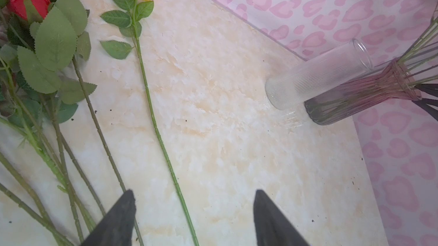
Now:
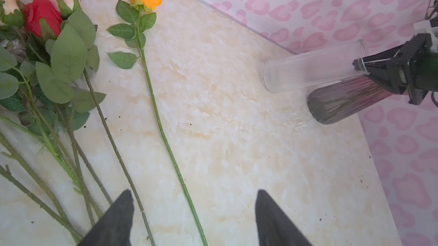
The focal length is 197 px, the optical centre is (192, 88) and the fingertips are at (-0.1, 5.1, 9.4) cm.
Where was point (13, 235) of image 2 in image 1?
out of view
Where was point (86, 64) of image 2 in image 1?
[76, 52]
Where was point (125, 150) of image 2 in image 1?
[115, 146]
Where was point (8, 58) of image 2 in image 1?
out of view
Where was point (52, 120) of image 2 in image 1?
[36, 111]
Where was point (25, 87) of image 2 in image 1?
[5, 73]
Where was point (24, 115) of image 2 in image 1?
[4, 105]
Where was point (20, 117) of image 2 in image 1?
out of view
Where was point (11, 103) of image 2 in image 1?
out of view
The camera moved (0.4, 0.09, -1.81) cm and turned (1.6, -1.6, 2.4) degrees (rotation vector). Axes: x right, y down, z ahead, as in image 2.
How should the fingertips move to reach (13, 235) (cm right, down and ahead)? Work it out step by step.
In image 1: out of view, so can't triangulate
Depth ≈ 21.2 cm
Right of the camera ≈ -19.3 cm
Down from the camera ≈ 14.8 cm
From the fingertips = (right, down, depth) − fingertips = (-19.3, 14.8, 21.2) − (-0.1, 5.1, 9.4) = (-19.2, 9.7, 11.8) cm
If I closed now, would that point be between the fingertips? no
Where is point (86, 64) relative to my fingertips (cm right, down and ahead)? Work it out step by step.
In image 1: (76, 52)
Lens distortion: small
With the camera's turn undone = (76, 52) rotated by (-1.6, 1.6, -2.4) degrees = (83, 63)
Disparity in x = 83 − 86 = -3 px, too small to triangulate
Depth ≈ 29.3 cm
Right of the camera ≈ -15.7 cm
Down from the camera ≈ -3.3 cm
From the fingertips = (right, down, depth) − fingertips = (-15.7, -3.3, 29.3) − (-0.1, 5.1, 9.4) = (-15.6, -8.4, 19.9) cm
If I closed now, would that point be between the fingertips? no
